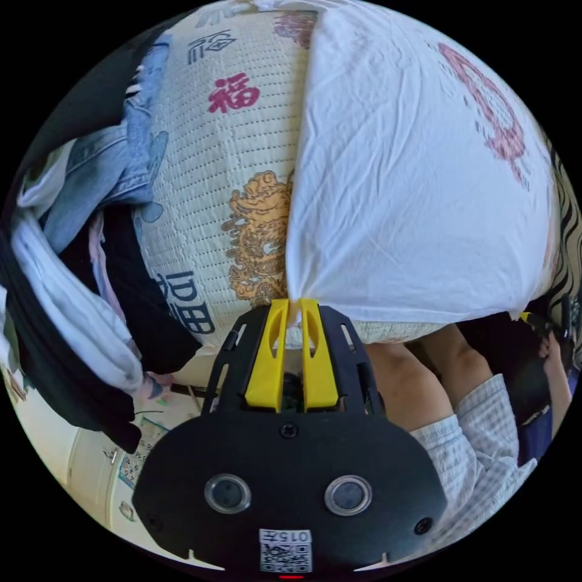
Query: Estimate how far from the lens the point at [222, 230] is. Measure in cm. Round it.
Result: 14 cm from the camera.
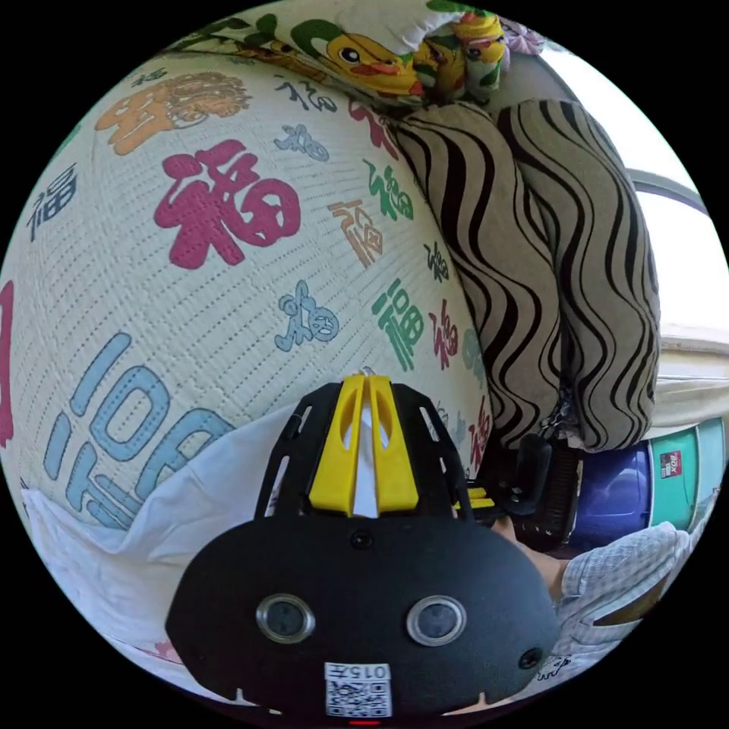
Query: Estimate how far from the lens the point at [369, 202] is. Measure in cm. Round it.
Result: 21 cm from the camera.
